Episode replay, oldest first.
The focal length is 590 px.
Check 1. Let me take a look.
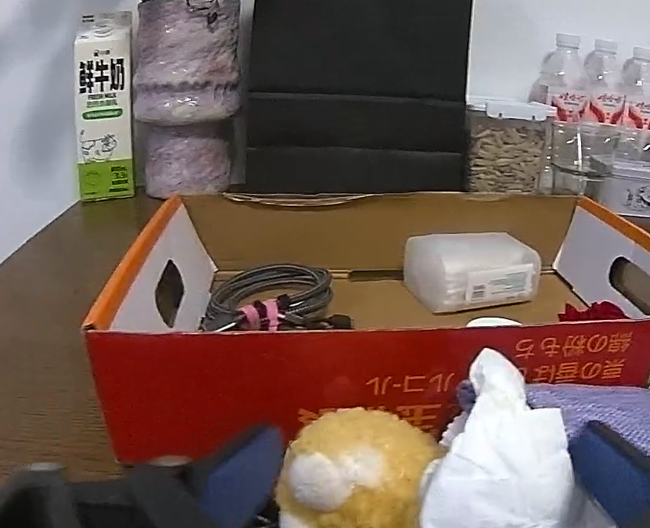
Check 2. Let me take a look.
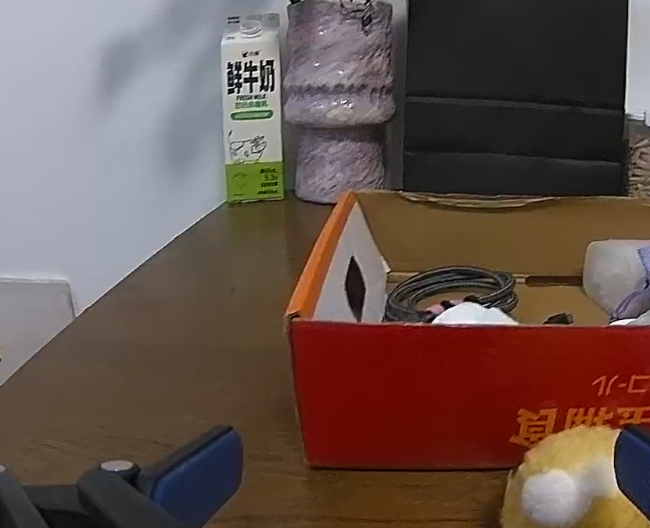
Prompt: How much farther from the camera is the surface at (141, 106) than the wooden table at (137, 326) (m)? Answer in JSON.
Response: {"value_m": 0.430}

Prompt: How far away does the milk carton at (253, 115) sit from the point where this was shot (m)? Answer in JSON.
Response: {"value_m": 0.698}

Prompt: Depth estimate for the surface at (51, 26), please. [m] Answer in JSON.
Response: {"value_m": 0.814}

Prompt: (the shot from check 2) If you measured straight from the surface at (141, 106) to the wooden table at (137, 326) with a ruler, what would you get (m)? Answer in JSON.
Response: {"value_m": 0.532}

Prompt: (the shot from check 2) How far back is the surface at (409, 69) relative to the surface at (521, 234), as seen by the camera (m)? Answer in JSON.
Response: {"value_m": 0.213}

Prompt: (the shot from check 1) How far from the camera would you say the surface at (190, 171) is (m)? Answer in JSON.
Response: {"value_m": 0.691}

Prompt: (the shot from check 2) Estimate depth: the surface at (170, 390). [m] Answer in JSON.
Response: {"value_m": 0.316}

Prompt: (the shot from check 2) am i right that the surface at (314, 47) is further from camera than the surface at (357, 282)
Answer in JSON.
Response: {"value": true}

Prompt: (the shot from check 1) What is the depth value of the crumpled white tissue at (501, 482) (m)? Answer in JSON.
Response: {"value_m": 0.126}

